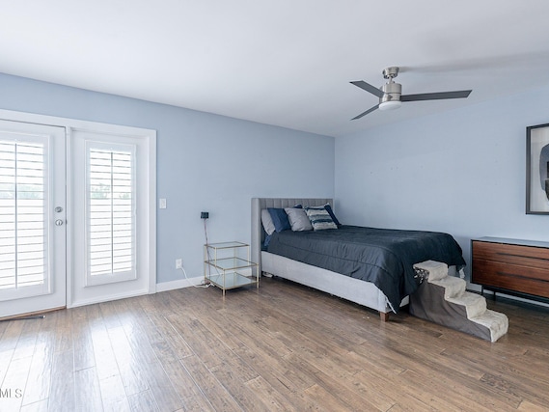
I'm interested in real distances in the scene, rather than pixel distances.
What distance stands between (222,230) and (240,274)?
723 millimetres

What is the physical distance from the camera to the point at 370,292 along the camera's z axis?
2973 millimetres

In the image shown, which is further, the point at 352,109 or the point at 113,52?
the point at 352,109

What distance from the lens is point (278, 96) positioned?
347 centimetres

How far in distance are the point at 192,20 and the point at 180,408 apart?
8.28 ft

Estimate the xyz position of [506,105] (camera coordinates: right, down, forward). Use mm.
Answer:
(2843, -1238, 3629)

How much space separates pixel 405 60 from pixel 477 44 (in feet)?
1.72

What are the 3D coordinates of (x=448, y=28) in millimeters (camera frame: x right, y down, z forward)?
(1282, -1318, 2165)

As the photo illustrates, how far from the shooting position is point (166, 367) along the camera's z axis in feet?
6.64

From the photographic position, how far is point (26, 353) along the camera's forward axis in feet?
7.02

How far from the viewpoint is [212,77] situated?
2.92 m

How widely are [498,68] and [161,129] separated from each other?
375cm

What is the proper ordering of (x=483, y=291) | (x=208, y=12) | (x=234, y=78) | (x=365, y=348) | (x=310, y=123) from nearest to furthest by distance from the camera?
1. (x=208, y=12)
2. (x=365, y=348)
3. (x=234, y=78)
4. (x=483, y=291)
5. (x=310, y=123)

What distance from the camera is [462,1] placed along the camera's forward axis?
1.88 m

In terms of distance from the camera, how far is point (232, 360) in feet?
7.00

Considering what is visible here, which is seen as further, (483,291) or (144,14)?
(483,291)

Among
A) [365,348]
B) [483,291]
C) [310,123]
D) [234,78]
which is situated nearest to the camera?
[365,348]

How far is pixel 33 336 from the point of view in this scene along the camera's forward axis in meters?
2.42

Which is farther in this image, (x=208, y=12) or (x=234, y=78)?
(x=234, y=78)

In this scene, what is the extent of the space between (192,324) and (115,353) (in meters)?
0.71

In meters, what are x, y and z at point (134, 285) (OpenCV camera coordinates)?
(-1.78, 1.00, 3.52)

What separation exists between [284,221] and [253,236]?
22.3 inches

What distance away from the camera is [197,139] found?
3.96 meters
